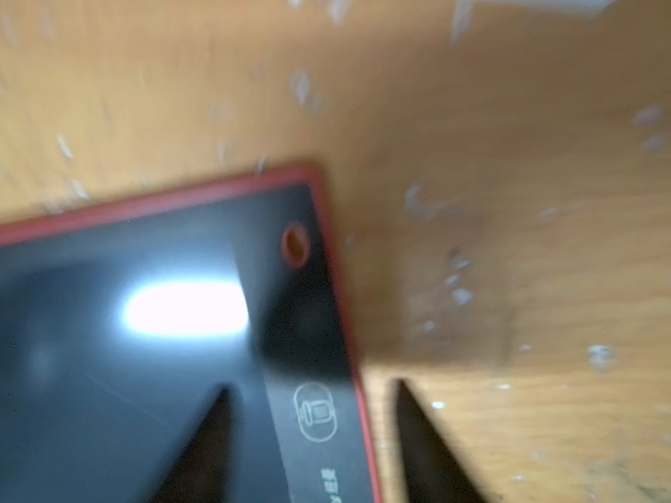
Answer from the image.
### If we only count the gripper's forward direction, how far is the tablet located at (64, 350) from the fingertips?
2.0 cm

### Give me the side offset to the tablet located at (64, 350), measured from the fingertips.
left by 7.8 cm

